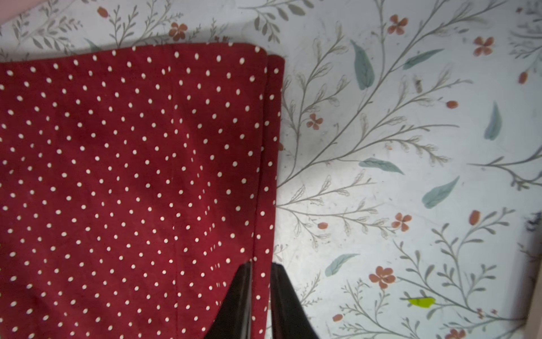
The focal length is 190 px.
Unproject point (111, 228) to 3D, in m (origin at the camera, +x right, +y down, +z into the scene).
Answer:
(-0.139, 0.053, 0.173)

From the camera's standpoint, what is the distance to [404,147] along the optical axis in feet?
0.49

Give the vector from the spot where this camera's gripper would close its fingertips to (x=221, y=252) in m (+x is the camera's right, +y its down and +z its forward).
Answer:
(-0.036, 0.016, 0.063)

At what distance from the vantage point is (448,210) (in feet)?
0.50

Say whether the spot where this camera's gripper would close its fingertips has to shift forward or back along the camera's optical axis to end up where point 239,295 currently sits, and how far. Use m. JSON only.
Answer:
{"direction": "back", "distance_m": 0.025}

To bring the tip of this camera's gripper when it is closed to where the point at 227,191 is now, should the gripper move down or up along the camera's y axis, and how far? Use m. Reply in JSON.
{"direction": "up", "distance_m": 0.032}

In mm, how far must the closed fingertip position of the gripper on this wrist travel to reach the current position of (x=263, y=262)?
72

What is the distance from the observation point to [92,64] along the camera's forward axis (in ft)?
0.52

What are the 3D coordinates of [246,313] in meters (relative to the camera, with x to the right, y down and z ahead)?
(-0.006, 0.046, 0.064)

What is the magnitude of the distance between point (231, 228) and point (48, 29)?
0.23m

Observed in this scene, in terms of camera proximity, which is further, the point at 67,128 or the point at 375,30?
the point at 67,128

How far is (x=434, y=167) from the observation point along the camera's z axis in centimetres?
15.0

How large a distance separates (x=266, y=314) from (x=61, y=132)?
23.4 centimetres

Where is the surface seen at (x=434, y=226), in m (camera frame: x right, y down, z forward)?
(0.138, 0.045, 0.154)

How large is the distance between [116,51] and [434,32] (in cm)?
24.9

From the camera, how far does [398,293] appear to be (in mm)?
162

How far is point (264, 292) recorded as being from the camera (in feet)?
0.53

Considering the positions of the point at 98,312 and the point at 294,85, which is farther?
the point at 98,312

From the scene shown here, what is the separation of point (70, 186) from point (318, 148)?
22.2cm

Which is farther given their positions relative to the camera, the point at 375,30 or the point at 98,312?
the point at 98,312

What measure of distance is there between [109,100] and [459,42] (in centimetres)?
28.5

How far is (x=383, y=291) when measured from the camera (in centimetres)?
16.3

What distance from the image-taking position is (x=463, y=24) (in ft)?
0.47

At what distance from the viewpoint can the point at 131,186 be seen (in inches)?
6.61

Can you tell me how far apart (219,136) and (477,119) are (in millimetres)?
201
